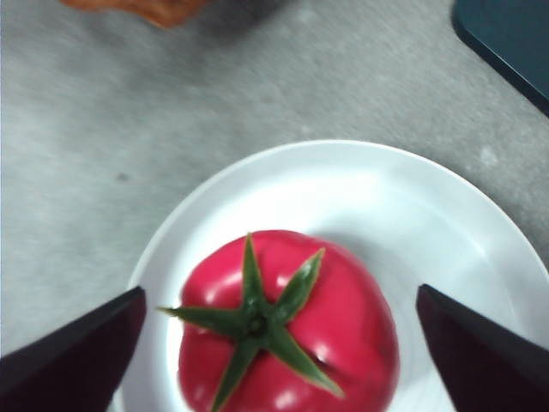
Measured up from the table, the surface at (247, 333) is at 6.8 centimeters.
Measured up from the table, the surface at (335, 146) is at 1.6 centimeters.
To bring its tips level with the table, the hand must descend 6.3 centimeters.
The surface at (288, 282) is 6.7 centimeters above the table.
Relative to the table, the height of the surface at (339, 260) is 5.4 centimeters.
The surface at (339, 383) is 6.5 centimeters above the table.
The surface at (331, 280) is 5.9 centimeters above the table.
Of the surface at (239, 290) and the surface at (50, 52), the surface at (239, 290) is higher.
